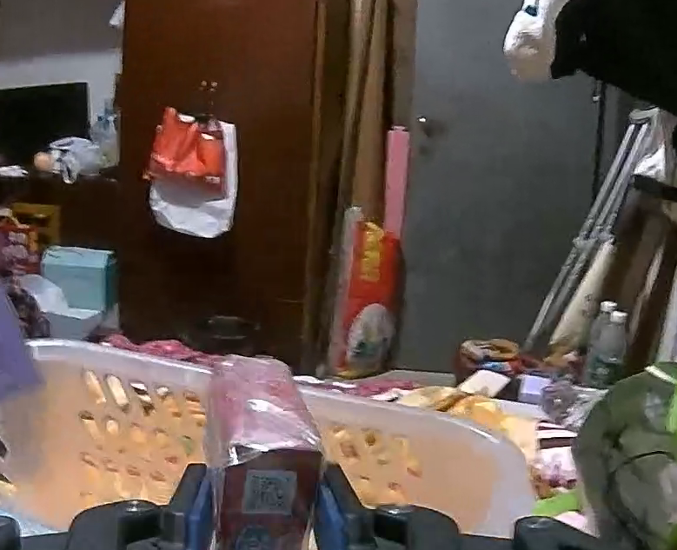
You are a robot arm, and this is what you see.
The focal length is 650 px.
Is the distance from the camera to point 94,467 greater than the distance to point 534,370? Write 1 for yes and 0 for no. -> 0
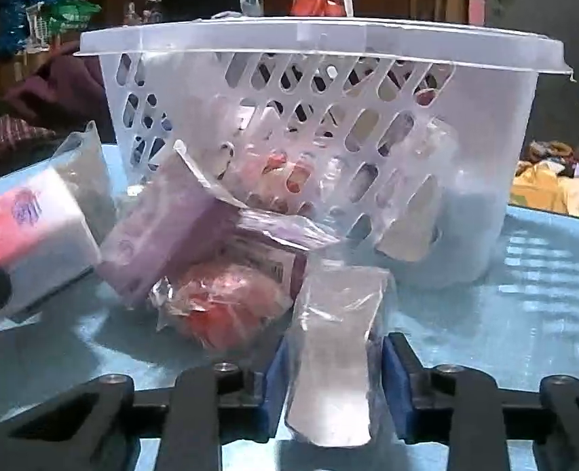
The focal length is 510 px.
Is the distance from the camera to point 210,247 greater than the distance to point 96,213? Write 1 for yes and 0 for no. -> 0
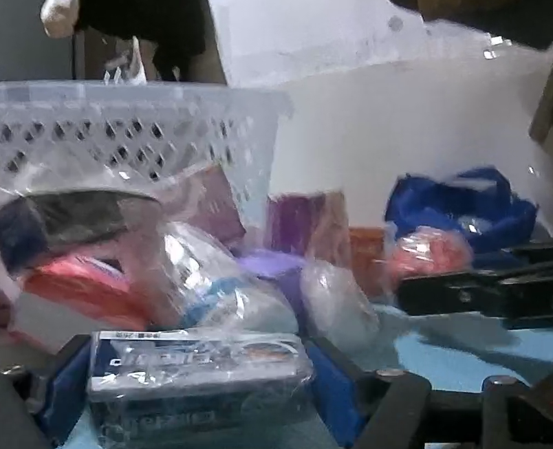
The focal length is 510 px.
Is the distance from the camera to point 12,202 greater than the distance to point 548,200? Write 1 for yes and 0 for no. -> 0
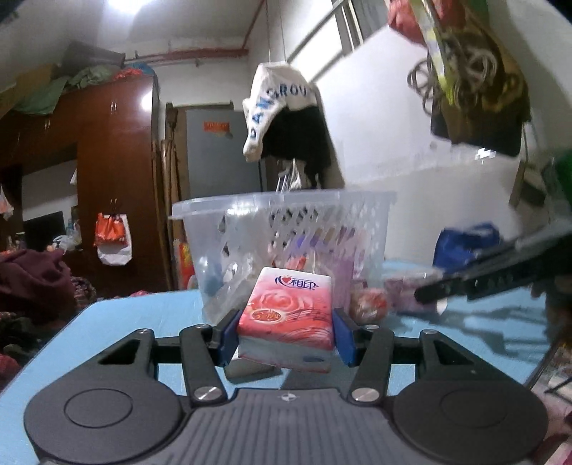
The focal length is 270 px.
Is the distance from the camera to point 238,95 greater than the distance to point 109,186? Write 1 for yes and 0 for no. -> 1
